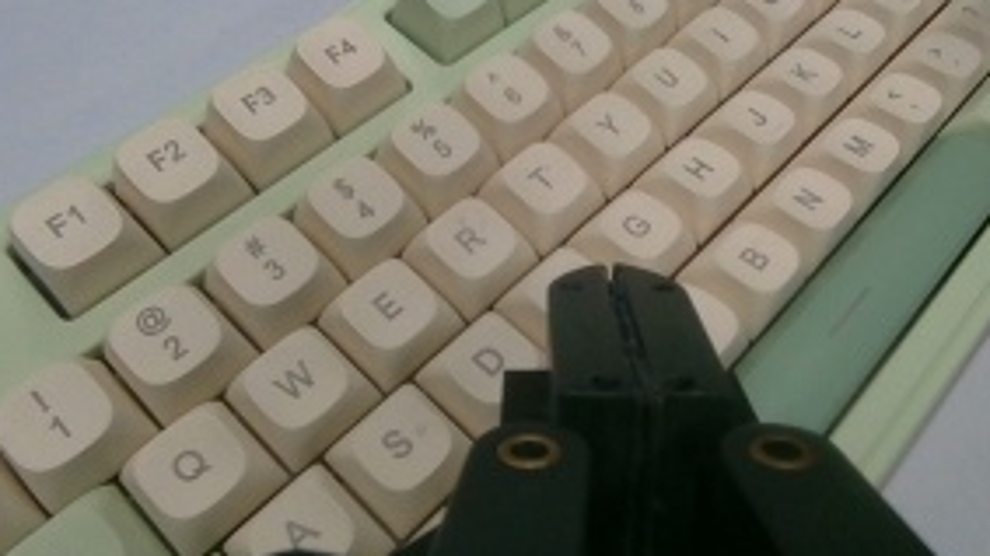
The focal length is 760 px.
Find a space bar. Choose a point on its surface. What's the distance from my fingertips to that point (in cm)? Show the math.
Where the fingertips would meet: at (593, 337), depth ~ 11.4 cm
Space bar: at (813, 358), depth ~ 12.7 cm
Forward = object depth - fingertip depth = 12.7 - 11.4 = 1.3 cm
Right of the fingertips ~ 3.8 cm
Down from the fingertips ~ 0.4 cm
Straight-line distance = sqrt(forward**2 + right**2 + down**2) = sqrt(1.3**2 + 3.8**2 + 0.4**2) = 4.0 cm
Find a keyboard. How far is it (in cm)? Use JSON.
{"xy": [778, 85], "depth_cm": 16.0}
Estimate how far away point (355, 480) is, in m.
0.11
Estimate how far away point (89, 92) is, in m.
0.19
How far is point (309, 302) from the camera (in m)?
0.13
